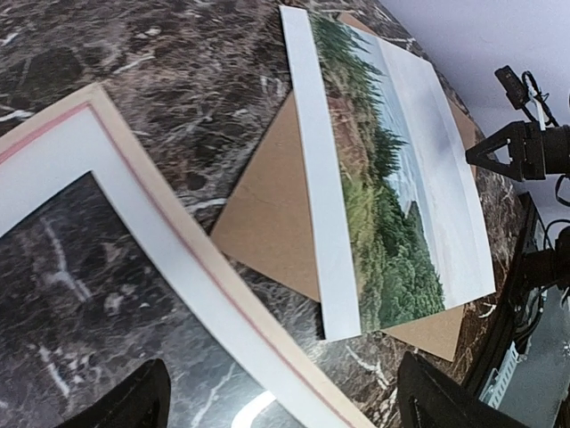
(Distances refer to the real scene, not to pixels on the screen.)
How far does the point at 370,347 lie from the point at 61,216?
0.917ft

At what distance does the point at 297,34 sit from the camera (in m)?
0.330

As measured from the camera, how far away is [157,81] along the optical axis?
0.795ft

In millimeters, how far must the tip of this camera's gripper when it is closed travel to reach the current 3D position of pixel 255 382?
137

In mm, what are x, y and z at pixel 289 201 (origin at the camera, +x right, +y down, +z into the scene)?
(10, -11, 260)

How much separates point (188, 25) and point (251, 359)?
324mm

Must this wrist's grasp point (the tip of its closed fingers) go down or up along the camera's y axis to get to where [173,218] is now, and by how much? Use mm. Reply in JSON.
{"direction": "up", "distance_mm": 51}

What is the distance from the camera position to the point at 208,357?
20.1cm

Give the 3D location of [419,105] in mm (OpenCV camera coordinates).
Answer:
(206, -158, 391)

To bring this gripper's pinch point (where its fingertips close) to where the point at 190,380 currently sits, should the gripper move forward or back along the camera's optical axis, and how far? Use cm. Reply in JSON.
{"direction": "forward", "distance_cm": 9.8}

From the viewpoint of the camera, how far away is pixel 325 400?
22.0 cm

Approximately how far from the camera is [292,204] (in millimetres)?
261

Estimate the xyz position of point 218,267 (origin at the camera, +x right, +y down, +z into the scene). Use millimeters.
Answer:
(-41, 37, 209)

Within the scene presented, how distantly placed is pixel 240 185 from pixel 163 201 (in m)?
0.066

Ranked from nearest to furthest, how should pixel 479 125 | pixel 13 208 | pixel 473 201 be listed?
pixel 13 208 → pixel 473 201 → pixel 479 125

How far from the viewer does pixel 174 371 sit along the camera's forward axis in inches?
7.40

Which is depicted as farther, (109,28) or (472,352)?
(472,352)

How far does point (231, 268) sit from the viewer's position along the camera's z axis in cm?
21.2

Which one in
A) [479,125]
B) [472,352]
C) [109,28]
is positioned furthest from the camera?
[479,125]

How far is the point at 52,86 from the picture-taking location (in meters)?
0.200

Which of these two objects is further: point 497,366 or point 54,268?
point 497,366

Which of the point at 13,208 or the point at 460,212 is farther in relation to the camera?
the point at 460,212

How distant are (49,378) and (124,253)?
4.32 inches

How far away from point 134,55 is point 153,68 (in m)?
0.025

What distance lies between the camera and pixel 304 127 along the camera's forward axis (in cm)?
28.8

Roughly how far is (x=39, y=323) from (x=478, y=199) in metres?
0.533

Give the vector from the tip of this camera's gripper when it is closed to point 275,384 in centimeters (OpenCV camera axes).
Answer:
(-0.4, 7.6, 11.9)
